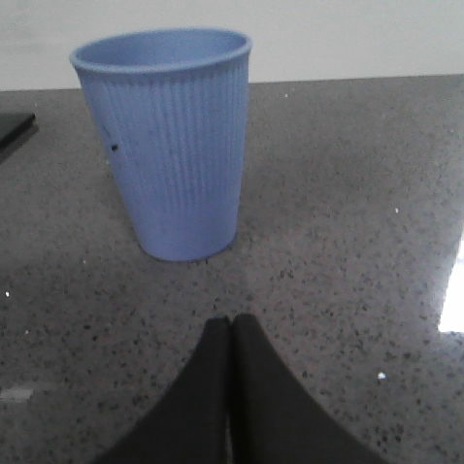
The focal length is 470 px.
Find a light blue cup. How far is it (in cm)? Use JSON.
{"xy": [167, 91], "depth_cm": 19.7}
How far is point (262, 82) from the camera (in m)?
0.508
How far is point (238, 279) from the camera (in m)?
0.237
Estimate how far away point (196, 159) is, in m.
0.219
